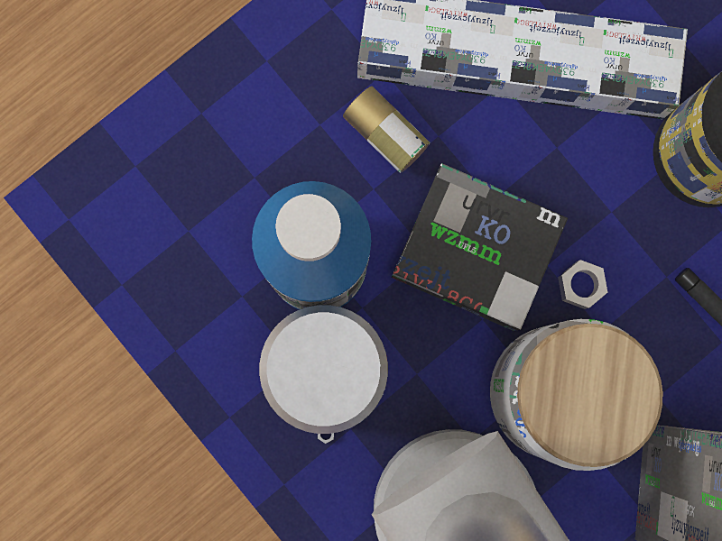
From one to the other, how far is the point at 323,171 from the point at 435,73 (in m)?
0.09

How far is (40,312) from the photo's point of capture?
57.56 inches

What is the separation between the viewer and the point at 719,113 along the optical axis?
62.2 cm

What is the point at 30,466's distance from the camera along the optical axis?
4.742 feet

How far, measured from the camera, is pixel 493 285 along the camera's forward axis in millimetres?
707

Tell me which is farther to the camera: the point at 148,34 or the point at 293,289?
the point at 148,34

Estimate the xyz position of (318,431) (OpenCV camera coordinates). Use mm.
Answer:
(-22, 82, 609)

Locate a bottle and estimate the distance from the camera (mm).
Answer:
(312, 244), 551 mm

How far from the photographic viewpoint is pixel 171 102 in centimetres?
74.4

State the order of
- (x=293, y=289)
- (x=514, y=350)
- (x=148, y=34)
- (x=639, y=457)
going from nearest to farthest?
1. (x=293, y=289)
2. (x=514, y=350)
3. (x=639, y=457)
4. (x=148, y=34)

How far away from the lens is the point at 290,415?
1.990 feet

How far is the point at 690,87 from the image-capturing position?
2.458 feet

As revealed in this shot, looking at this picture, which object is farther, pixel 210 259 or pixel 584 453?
pixel 210 259

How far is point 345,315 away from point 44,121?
975 millimetres

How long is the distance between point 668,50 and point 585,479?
263mm

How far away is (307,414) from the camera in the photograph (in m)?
0.61

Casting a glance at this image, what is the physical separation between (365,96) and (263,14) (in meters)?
0.09

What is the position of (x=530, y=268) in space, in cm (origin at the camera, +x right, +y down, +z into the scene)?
(10.0, -0.1, 70.8)

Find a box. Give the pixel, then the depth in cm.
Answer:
[479, 248], 70.9 cm
